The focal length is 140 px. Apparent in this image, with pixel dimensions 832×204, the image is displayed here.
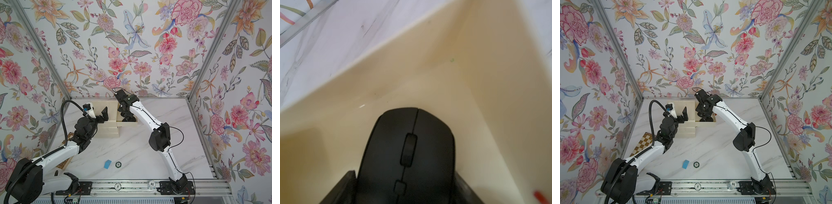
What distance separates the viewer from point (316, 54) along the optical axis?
0.944 ft

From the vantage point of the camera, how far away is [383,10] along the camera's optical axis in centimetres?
25.5

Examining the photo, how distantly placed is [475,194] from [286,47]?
1.480 feet

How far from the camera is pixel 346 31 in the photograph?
27.2 cm

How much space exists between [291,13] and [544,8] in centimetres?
48.8

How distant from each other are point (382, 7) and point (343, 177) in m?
0.275

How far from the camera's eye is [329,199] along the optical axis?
0.210ft

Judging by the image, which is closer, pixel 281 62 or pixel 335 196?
pixel 335 196

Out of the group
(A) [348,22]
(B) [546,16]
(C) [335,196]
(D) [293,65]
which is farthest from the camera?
(D) [293,65]

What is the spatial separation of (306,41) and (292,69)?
78 mm

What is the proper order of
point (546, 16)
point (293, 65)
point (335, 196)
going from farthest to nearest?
point (293, 65)
point (546, 16)
point (335, 196)

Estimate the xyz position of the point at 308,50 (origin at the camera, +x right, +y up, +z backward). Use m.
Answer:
(-0.250, 0.112, -0.291)

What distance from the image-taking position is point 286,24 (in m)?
0.310

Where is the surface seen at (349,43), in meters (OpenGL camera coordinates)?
(-0.140, 0.114, -0.271)

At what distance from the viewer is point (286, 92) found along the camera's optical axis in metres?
0.308

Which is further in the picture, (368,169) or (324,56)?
(324,56)

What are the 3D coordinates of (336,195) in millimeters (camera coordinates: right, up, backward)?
(-42, -45, -67)

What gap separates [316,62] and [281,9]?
0.135m

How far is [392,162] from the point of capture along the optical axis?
0.079 metres

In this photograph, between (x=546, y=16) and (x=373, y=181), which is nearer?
(x=373, y=181)

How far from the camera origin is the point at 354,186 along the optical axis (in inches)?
3.29

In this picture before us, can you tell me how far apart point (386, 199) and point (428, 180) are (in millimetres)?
25

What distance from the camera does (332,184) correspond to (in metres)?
0.218
